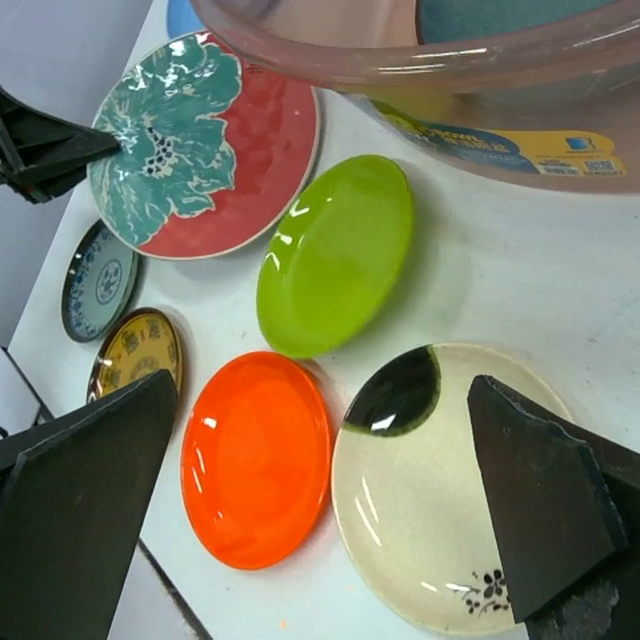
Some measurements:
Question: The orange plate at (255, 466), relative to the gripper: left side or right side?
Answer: Left!

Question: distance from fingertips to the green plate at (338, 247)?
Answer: I estimate 243 mm.

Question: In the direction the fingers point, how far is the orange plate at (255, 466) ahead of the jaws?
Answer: 81 mm in the pointing direction.

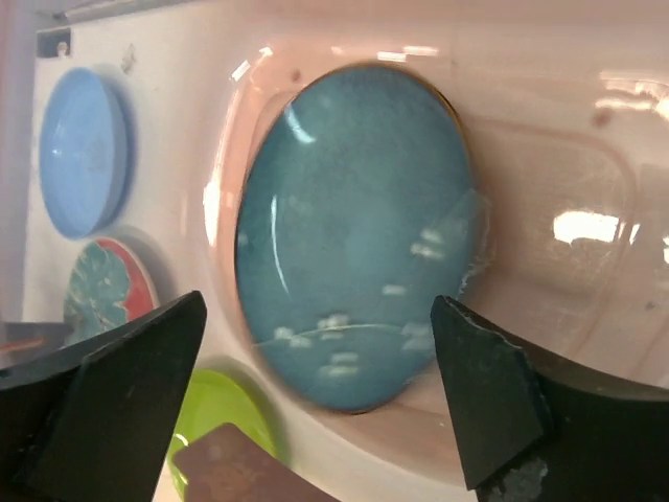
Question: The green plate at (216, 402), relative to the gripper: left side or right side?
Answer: Left!

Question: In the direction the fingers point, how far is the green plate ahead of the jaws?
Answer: 48 mm in the pointing direction.

